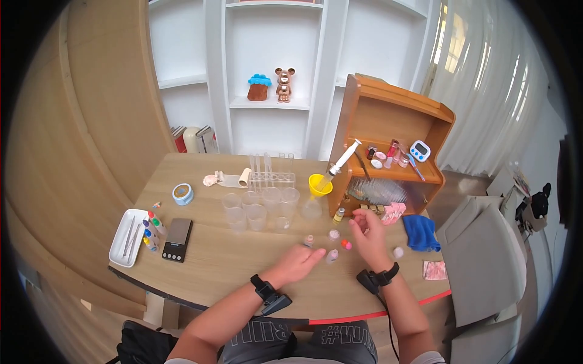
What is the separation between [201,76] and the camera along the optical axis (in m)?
1.068

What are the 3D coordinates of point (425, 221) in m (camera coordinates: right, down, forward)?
(0.490, 0.146, 0.523)

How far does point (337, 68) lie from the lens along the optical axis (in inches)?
41.24

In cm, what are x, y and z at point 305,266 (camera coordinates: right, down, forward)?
(3.5, 17.7, 35.7)

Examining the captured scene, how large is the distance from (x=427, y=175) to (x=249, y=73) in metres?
1.356

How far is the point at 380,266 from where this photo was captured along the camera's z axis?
1.127 feet

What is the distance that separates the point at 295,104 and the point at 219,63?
64.2 cm

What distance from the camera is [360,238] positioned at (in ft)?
1.222

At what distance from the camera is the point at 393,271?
0.333m

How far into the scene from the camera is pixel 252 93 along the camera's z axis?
127.0 centimetres

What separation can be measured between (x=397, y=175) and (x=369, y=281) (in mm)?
281

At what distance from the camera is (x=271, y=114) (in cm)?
136.6

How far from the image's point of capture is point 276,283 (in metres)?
0.354

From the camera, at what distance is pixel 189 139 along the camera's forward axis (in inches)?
58.20

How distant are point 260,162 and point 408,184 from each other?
1.715 feet

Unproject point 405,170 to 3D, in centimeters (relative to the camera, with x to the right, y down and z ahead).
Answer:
(33.5, -3.0, 45.8)
